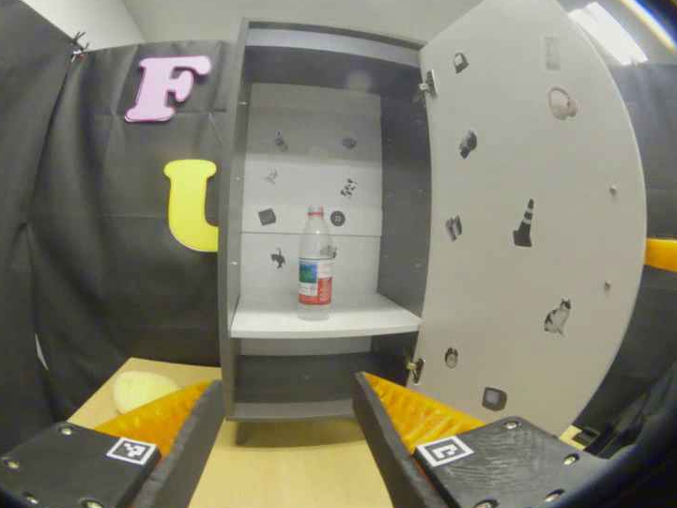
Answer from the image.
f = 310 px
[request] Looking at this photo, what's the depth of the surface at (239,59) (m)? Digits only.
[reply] 0.38
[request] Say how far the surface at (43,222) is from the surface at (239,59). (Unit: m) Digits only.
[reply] 0.86
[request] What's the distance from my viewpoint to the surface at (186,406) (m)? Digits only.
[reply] 0.11
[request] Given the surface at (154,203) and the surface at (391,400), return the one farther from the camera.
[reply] surface at (154,203)
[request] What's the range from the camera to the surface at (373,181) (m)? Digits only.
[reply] 0.76
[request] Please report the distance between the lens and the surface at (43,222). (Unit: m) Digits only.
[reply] 0.61
